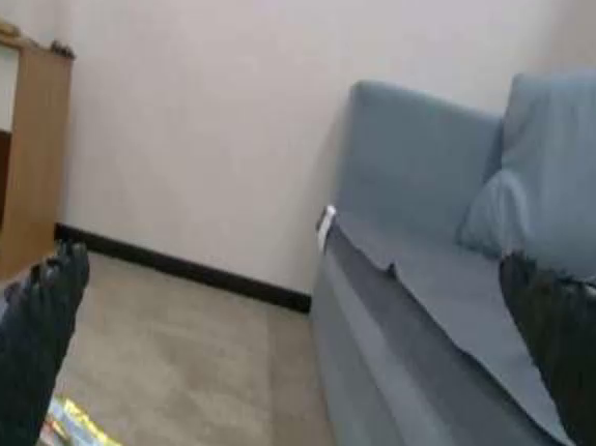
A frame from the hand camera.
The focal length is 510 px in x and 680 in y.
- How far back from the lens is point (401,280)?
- Estimated at 70.2cm.
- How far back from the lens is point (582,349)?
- Estimated at 9.9cm.
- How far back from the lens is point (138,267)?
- Estimated at 155.9cm.
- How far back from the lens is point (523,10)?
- Estimated at 161.3cm.
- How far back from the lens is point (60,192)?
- Estimated at 154.9cm.
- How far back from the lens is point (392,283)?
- Estimated at 73.4cm.
